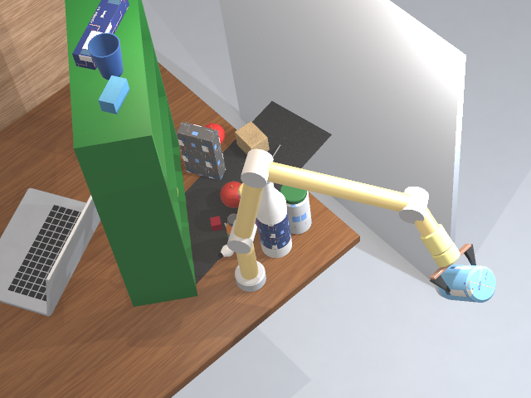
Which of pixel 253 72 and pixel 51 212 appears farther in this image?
pixel 253 72

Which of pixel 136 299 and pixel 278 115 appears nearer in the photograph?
pixel 136 299

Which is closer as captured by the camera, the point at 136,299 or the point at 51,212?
the point at 136,299

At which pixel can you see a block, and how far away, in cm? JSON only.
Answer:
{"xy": [114, 94], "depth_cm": 245.9}

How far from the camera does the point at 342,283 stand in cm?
373.7

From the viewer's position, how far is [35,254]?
3.067 metres

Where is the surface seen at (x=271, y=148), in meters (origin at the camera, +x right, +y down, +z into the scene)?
(0.016, -0.131, 3.196)

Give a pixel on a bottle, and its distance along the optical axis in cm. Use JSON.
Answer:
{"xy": [274, 223], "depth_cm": 288.0}

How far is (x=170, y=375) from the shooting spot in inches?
112.44

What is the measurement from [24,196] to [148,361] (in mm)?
595

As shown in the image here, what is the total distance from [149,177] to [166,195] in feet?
0.247

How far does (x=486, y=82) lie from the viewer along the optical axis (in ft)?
13.519

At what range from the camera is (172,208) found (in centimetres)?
265.2

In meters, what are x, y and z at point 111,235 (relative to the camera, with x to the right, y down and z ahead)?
(-0.340, 0.080, 2.703)

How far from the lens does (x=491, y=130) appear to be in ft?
13.146

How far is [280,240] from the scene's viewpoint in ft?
9.660

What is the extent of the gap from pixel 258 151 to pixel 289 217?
44.9 cm

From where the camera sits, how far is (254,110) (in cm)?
399.1

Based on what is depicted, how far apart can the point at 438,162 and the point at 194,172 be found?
0.635 m
